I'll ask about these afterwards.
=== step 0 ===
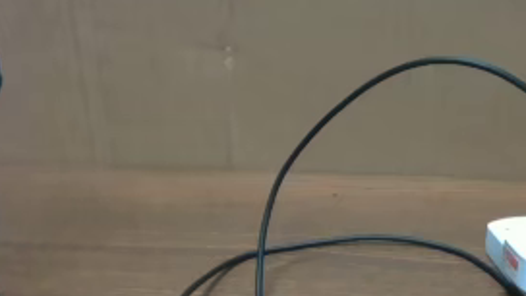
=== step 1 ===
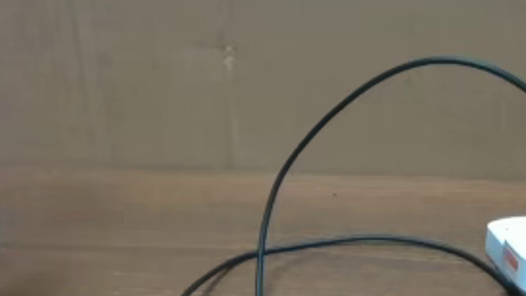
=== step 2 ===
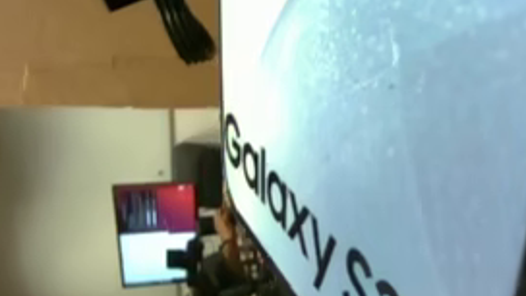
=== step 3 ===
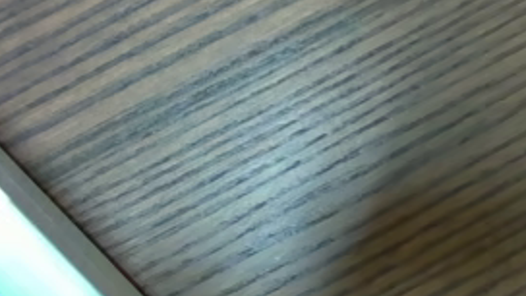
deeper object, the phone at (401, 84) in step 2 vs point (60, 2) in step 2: point (60, 2) in step 2
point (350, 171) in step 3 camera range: 14.3 centimetres
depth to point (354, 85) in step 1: 60.2 centimetres
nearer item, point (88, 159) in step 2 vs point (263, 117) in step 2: point (263, 117) in step 2
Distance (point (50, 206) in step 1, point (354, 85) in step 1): 30.1 centimetres
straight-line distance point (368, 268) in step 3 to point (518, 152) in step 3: 4.4 centimetres
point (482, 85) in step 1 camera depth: 57.4 centimetres
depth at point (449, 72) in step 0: 57.7 centimetres
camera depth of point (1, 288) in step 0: 47.8 centimetres
